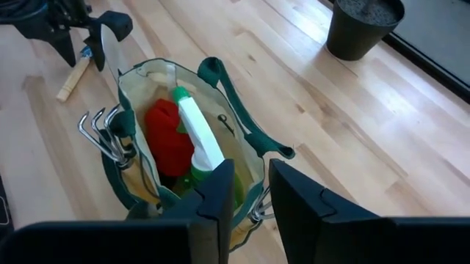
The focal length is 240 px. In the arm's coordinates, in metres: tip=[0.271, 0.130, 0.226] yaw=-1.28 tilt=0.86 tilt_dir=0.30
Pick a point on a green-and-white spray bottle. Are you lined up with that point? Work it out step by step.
Green-and-white spray bottle: pixel (198, 143)
Where the gripper would land, going straight down: (248, 210)
Offset right in the image ~ -0.044 m
Offset up in the image ~ 0.055 m
Image right, in the arm's axes = (cos(yaw), sin(yaw)) = (cos(-1.28), sin(-1.28)) = (0.287, -0.958)
Image up, in the arm's axes = (-sin(yaw), cos(yaw)) = (0.958, 0.287)
Move = offset right * image right + offset up * image up = -0.044 * (0.287, -0.958) + 0.055 * (0.958, 0.287) = (0.040, 0.058) m
New position = tip + move = (0.271, 0.130) + (0.040, 0.058) = (0.311, 0.188) m
Length of the move = sqrt(0.040**2 + 0.058**2) = 0.070 m
Lined up (within 0.02 m)? 0.070 >= 0.02, so no
